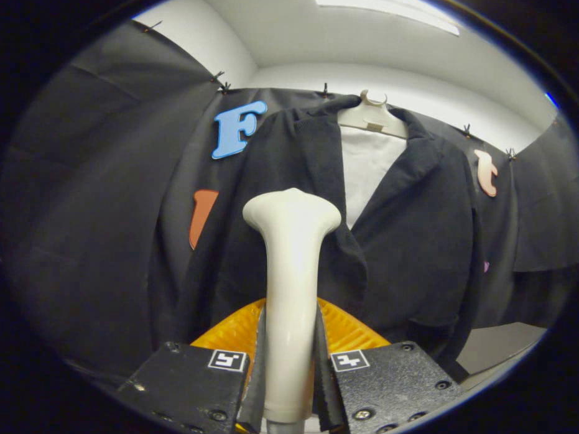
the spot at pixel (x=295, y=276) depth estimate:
12.0 cm.
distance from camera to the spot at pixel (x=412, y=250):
20.1 cm.
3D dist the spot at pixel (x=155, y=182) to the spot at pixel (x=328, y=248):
72.6 cm.
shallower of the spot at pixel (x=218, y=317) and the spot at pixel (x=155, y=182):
The spot at pixel (x=218, y=317).
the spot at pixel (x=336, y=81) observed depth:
116.1 cm.
